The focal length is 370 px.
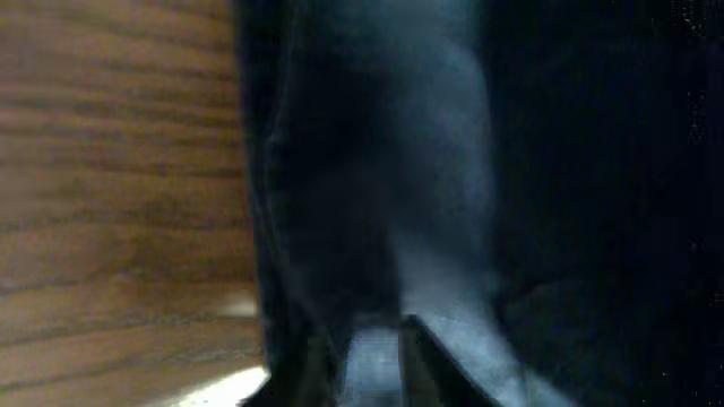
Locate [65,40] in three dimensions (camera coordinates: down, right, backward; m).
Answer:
(-0.029, -0.053, -0.065)

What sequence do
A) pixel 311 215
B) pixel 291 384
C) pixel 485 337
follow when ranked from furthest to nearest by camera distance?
pixel 485 337, pixel 311 215, pixel 291 384

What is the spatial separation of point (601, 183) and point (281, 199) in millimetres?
102

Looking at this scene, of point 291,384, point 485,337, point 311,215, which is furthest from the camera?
point 485,337

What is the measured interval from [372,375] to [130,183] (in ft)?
0.249

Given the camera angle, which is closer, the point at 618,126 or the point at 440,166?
the point at 440,166

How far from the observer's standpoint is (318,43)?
8.1 cm

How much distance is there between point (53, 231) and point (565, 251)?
5.25 inches

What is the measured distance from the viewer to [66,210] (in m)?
0.069

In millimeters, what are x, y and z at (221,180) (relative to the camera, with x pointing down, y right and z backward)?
(-5, -32, -80)

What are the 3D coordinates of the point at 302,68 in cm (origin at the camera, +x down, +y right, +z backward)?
(-3.0, -1.4, -8.1)

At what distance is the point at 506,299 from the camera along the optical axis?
0.113 metres

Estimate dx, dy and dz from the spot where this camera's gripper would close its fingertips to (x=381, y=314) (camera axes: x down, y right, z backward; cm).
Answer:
(-0.4, 0.5, -0.3)

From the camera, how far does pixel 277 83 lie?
0.261 feet

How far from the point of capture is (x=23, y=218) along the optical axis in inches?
2.60

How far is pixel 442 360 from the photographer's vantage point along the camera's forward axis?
2.76 inches

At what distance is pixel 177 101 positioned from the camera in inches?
2.92

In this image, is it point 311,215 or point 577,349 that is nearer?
point 311,215

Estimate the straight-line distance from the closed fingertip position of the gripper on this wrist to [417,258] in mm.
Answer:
25

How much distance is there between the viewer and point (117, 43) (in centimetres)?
6.8

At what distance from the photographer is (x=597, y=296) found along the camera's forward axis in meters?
0.127

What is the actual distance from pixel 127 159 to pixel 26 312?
0.034 m

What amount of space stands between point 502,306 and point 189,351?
0.088 metres

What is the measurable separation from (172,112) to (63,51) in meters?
0.019

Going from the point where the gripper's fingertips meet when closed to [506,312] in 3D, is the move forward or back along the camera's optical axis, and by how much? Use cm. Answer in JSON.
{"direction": "forward", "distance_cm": 1.9}

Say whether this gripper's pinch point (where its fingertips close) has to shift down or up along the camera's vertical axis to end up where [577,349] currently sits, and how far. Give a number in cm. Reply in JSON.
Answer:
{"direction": "down", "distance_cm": 1.8}

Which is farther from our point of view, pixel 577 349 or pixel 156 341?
pixel 577 349
